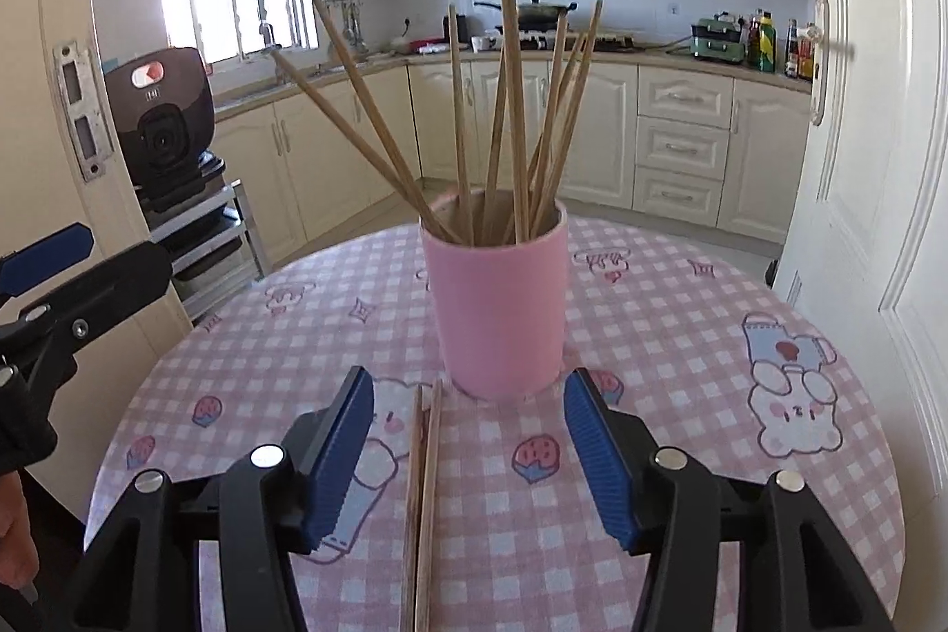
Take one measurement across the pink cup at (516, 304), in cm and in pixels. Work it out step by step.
Actual size ≈ 7.5 cm
Edges: (435, 318), (565, 296)
Size in the image = √((565 - 435)² + (318 - 296)²) = 132 px
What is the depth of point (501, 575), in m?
0.160
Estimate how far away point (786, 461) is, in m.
0.175
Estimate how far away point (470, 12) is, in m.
2.256
